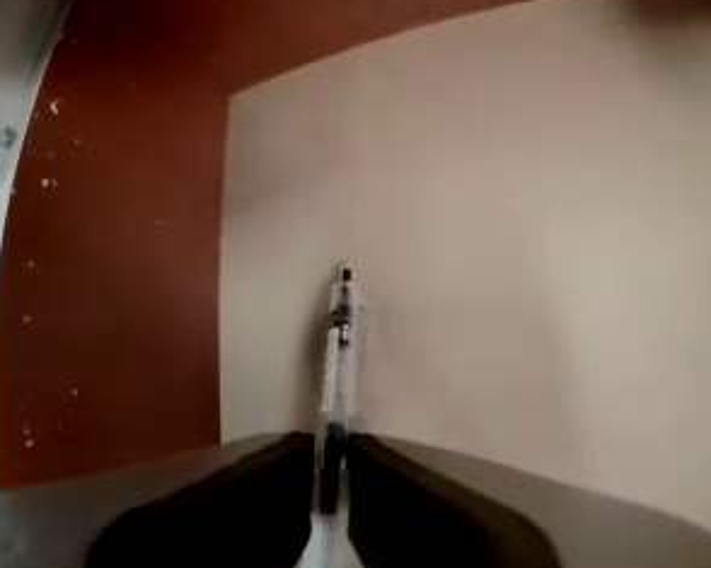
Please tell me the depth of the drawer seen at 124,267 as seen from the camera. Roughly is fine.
About 0.12 m.

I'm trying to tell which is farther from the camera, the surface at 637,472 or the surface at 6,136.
The surface at 637,472 lies farther out.

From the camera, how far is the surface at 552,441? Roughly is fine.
Roughly 0.12 m from the viewpoint.

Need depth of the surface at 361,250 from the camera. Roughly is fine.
It's about 0.14 m away.

